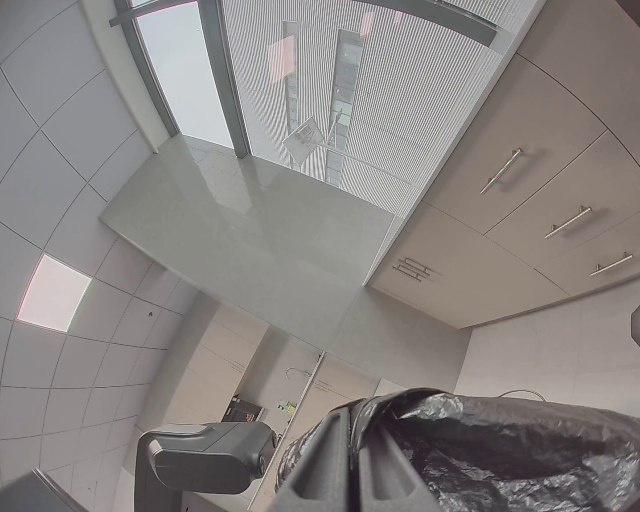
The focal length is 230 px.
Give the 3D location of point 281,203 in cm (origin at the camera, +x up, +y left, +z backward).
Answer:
(34.5, 25.3, -151.9)

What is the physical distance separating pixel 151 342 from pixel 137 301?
0.678 meters

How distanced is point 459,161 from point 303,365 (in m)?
2.726

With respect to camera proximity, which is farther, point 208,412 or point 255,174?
point 208,412

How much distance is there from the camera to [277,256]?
53.69 inches

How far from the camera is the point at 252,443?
6.16 inches

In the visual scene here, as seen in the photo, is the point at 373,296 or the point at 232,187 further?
the point at 232,187

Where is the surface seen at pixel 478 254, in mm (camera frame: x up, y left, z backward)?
(19, -524, -664)

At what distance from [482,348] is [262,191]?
1684mm

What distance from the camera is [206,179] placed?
5.213 feet

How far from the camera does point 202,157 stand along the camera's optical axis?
1.677 metres

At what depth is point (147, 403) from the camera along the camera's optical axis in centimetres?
234.6

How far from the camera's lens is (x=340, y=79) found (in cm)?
94.5

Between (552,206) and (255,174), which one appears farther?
(255,174)

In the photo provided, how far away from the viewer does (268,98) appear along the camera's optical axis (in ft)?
4.002

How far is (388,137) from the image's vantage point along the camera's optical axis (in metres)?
1.079

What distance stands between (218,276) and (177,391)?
7.047 feet

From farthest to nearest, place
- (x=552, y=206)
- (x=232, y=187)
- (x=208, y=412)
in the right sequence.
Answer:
(x=208, y=412)
(x=232, y=187)
(x=552, y=206)

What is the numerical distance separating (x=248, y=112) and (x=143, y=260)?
1.726 metres

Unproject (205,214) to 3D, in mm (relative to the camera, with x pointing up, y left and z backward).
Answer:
(283, 754, -1465)

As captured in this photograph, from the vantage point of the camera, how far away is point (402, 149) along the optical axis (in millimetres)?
1097

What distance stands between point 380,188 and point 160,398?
11.424 ft

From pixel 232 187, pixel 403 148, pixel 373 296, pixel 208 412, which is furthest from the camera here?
pixel 208 412
